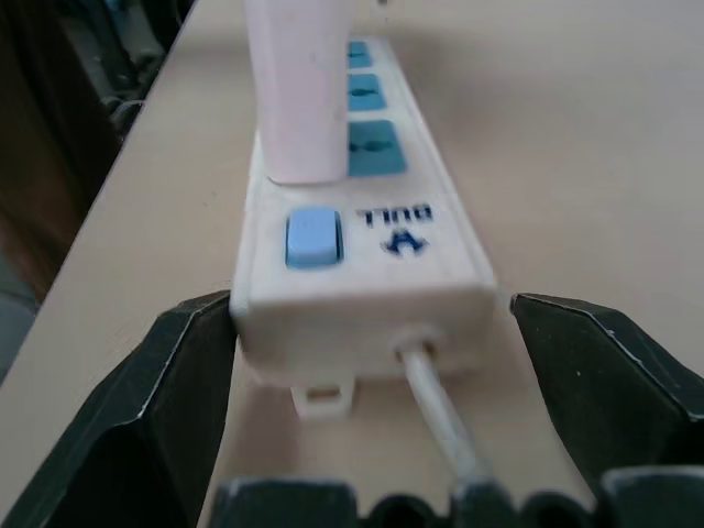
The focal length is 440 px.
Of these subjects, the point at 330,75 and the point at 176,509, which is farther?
the point at 330,75

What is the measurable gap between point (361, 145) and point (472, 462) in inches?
3.49

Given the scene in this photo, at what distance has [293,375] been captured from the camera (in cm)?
10.4

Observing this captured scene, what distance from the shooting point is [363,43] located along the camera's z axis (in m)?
0.204

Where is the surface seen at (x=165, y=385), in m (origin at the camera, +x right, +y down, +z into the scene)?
(-0.026, 0.018, 0.063)

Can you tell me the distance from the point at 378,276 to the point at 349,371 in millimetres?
28

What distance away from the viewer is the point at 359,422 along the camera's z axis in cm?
11.4

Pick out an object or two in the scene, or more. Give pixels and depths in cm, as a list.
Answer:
- blue switch (310, 237): 9.5 cm

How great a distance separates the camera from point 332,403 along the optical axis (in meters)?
0.110

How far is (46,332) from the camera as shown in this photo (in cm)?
13.5

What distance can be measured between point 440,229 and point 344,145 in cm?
3.5

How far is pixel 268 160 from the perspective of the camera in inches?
4.39

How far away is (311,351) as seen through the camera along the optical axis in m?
0.100

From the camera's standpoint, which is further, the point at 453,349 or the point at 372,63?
the point at 372,63

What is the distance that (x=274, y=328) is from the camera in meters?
0.089

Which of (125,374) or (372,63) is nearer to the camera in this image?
(125,374)

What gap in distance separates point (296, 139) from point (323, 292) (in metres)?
0.045

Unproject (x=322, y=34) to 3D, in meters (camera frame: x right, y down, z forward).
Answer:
(-0.005, -0.052, 0.098)
